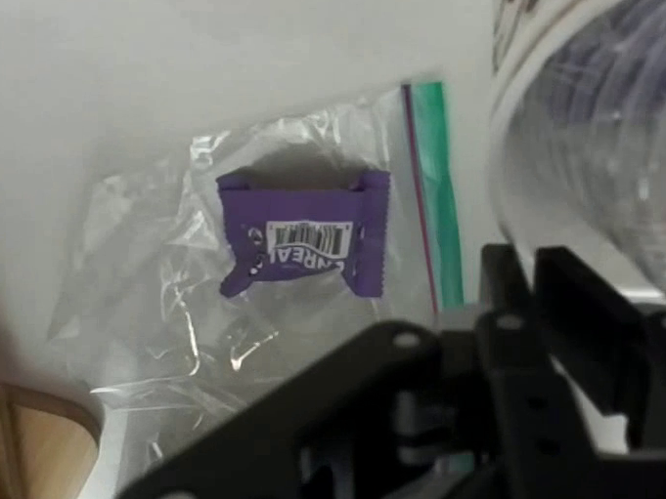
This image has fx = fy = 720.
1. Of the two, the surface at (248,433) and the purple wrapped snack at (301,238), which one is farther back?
The purple wrapped snack at (301,238)
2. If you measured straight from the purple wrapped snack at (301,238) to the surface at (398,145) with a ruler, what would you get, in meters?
About 0.050 meters
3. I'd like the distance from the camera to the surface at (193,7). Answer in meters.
About 0.232 meters
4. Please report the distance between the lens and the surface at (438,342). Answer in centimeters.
About 12.2 centimeters
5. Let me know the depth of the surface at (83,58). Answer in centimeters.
About 23.7 centimeters
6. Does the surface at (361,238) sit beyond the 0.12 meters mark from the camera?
Yep
